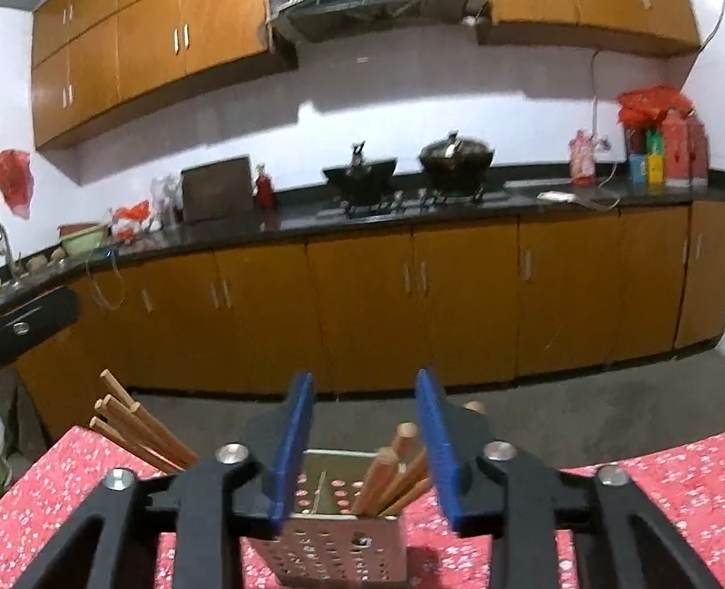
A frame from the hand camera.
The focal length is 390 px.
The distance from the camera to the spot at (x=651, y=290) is 1.263 metres.
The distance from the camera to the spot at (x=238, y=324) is 1.536 metres.
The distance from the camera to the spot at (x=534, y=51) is 1.485 metres.
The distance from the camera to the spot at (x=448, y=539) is 0.329 metres.
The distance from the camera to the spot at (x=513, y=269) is 1.317 metres.
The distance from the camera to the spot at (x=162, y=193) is 1.851 metres.
